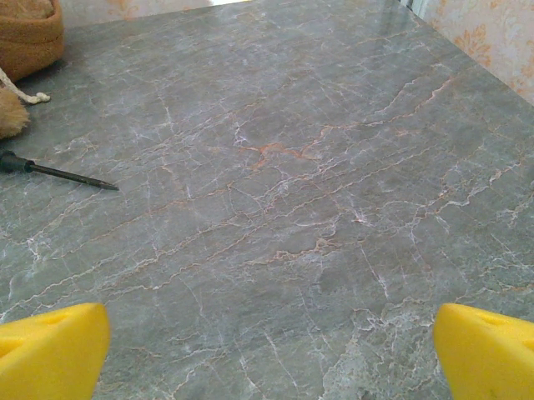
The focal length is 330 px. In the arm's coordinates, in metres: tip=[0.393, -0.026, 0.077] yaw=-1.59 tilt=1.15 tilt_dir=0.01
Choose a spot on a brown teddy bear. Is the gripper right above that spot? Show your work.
Brown teddy bear: pixel (30, 22)
Where the gripper would land: (281, 369)
Gap right in the image ≈ -0.200 m
Gap up in the image ≈ 0.249 m
Image right, in the arm's axes = (cos(yaw), sin(yaw)) = (cos(-1.59), sin(-1.59)) = (-0.019, -1.000)
Image up, in the arm's axes = (-sin(yaw), cos(yaw)) = (1.000, -0.019)
Move = gap right * image right + gap up * image up = -0.200 * (-0.019, -1.000) + 0.249 * (1.000, -0.019) = (0.253, 0.195) m
Goal = tip + move = (0.393, -0.026) + (0.253, 0.195) = (0.646, 0.169) m
Distance to move = sqrt(0.253^2 + 0.195^2) = 0.319 m
Lined up (within 0.02 m)? 0.319 >= 0.02, so no
